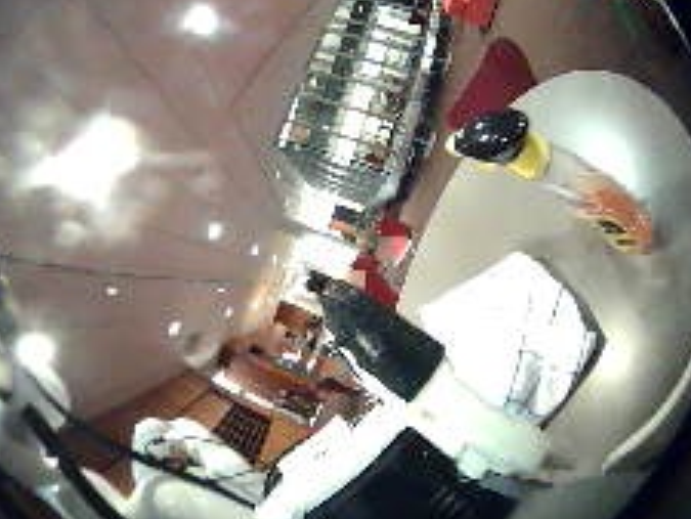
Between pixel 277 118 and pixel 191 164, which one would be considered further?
pixel 277 118

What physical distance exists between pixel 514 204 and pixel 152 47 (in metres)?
2.761

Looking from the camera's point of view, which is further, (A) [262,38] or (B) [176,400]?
(B) [176,400]

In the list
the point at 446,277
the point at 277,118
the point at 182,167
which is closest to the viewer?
the point at 446,277

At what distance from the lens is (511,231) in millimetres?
406

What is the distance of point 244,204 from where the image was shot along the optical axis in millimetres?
3956

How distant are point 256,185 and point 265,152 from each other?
686 mm

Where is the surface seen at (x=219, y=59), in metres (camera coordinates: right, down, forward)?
(-1.451, -2.411, 1.928)

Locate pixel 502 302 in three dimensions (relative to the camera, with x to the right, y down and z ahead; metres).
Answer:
(0.234, 0.069, 0.323)

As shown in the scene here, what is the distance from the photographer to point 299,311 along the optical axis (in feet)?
21.762

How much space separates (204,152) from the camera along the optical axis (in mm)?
2474

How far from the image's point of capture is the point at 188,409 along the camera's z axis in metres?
3.038

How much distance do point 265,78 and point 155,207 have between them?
2.738 metres

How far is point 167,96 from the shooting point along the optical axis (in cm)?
155.0

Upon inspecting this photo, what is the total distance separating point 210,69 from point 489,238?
3.178 m

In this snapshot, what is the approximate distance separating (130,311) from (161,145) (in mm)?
2076

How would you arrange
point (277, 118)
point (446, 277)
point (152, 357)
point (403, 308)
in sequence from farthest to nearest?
point (277, 118), point (152, 357), point (403, 308), point (446, 277)

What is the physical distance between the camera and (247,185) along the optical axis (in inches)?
150.52

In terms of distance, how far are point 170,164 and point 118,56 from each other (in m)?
1.323

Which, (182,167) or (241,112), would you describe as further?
(241,112)

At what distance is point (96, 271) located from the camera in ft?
4.996

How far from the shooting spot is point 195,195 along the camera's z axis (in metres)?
2.638

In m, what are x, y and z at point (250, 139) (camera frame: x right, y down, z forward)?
(-1.547, -1.984, 3.357)
